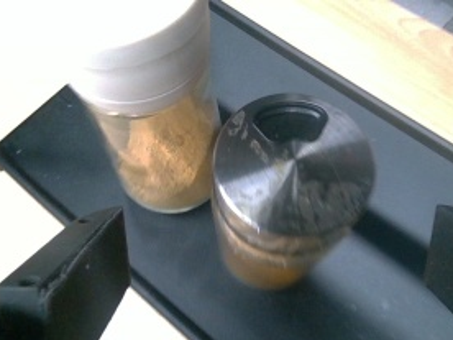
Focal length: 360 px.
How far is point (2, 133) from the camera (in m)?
0.277
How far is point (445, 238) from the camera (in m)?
0.090
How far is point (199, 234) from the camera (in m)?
0.241
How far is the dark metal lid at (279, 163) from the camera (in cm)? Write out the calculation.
Actual span ≈ 6.0 cm
Opposite edges: (215, 158), (372, 171)
Span in pixels = √((372 - 215)² + (171 - 158)²) = 158 px
Distance from the camera = focal length · actual span / span in pixels = 360 · 6.0 / 158 = 13.7 cm
